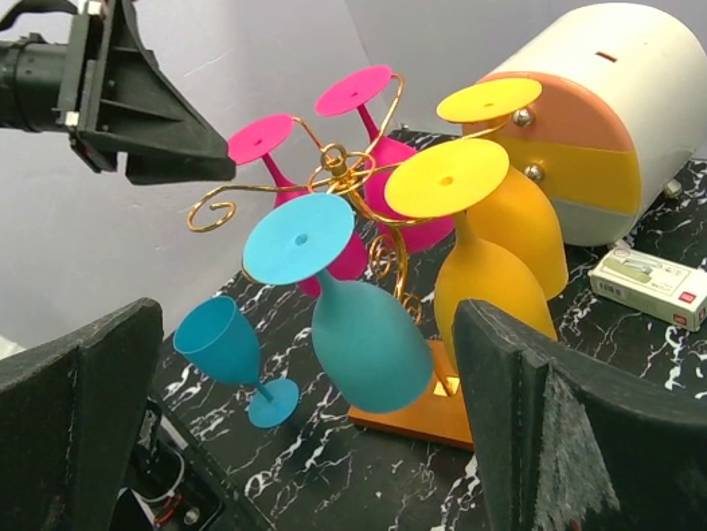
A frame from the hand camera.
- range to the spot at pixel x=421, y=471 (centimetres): 55.5
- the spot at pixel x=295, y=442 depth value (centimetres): 64.1
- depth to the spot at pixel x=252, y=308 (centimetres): 86.8
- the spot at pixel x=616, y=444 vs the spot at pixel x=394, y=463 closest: spot at pixel x=616, y=444
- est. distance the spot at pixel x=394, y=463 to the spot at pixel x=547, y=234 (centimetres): 30.5
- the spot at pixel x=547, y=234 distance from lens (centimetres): 41.1
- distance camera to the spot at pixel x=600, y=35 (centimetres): 56.0
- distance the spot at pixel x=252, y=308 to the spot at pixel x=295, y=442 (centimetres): 28.5
